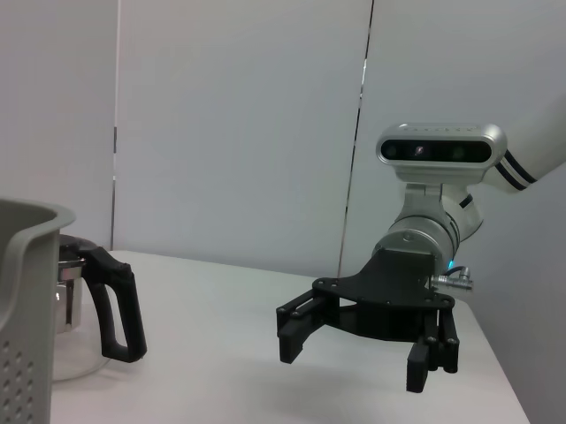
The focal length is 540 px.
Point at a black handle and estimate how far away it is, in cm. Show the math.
Location: (103, 271)
Opposite edges: (100, 247), (130, 362)
Size in the image = √((130 - 100)² + (362 - 247)²) = 119 px
Actual size ≈ 10.9 cm
Distance = focal length · actual size / size in the image = 540 · 10.9 / 119 = 49.5 cm
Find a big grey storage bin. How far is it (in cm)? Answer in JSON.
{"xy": [26, 300], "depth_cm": 26.2}
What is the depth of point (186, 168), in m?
0.88
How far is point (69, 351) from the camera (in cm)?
53.5
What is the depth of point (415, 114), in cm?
78.7
